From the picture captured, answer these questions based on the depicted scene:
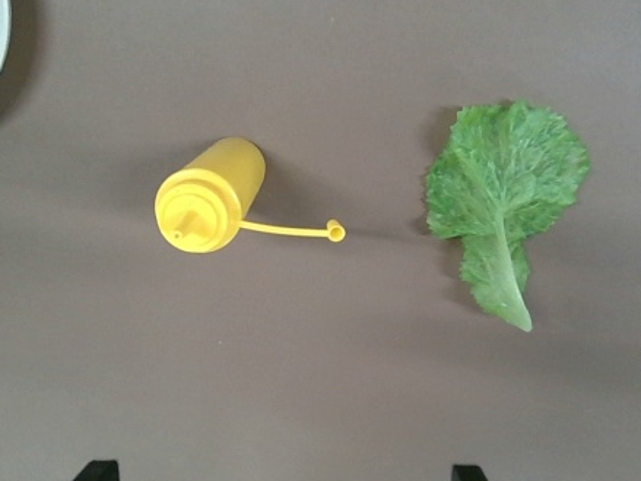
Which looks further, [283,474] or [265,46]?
[283,474]

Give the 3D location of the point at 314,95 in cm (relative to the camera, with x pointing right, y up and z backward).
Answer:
(-0.4, 10.7, -42.6)

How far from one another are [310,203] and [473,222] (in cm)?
12.8

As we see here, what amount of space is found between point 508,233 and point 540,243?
4.1 centimetres

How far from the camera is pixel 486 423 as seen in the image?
506 millimetres

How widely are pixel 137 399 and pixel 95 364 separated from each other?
5.0 cm

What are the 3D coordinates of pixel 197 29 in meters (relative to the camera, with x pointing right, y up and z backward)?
(-0.088, 0.151, -0.416)

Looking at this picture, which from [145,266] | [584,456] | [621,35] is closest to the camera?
[621,35]

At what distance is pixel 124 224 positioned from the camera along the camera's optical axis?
46.5 cm

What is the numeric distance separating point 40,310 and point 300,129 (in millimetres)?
279

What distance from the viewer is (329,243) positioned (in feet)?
1.51

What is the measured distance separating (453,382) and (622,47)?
0.968ft

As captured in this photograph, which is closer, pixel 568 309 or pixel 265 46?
pixel 265 46

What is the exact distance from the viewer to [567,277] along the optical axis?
46.0 centimetres

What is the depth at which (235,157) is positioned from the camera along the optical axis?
0.38 m

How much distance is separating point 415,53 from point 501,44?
0.202ft

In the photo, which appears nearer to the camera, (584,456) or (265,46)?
(265,46)

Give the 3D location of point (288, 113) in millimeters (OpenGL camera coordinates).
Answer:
(-24, 95, -431)

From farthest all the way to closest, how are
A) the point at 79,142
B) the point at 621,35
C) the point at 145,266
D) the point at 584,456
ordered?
the point at 584,456 > the point at 145,266 > the point at 79,142 > the point at 621,35

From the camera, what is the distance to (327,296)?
475 millimetres

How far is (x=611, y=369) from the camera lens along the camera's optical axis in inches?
19.00

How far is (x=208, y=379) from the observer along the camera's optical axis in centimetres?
50.6

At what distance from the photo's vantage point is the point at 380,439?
1.695ft
